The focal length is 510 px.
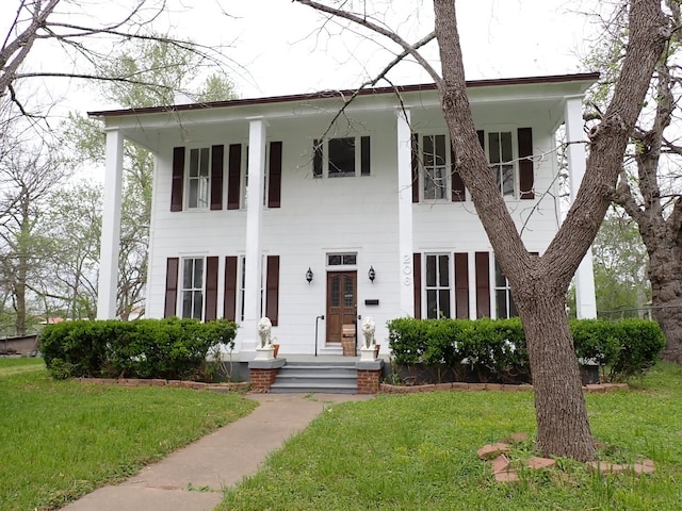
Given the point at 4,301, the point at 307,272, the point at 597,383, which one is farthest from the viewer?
the point at 4,301

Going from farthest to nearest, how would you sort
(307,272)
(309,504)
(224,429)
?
(307,272) → (224,429) → (309,504)

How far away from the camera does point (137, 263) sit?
24859 mm

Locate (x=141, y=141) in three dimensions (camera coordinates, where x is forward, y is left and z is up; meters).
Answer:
(12.62, 4.96, 2.84)

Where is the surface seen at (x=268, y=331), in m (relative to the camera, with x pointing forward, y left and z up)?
(9.36, 1.34, -1.40)

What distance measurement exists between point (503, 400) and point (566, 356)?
3.39 m

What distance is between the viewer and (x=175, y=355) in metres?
8.99

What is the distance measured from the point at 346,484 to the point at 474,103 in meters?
8.57

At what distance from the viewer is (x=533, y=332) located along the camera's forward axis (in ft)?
14.1

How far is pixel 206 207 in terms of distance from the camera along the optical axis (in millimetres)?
12672

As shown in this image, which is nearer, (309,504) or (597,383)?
(309,504)

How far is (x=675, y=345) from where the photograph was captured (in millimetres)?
12242

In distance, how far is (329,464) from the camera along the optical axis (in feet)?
14.0

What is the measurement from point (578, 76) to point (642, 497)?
8.57 metres

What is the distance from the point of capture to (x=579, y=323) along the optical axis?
27.8ft

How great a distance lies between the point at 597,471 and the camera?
3.64 m

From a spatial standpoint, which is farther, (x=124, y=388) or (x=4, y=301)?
(x=4, y=301)

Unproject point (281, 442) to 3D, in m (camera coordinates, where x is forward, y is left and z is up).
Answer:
(5.46, 0.63, -2.01)

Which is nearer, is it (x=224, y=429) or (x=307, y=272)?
(x=224, y=429)

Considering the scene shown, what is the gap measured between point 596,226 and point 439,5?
2.69m

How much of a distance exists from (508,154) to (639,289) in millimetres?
21399

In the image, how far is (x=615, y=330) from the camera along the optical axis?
8305 mm

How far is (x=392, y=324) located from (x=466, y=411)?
8.71 ft
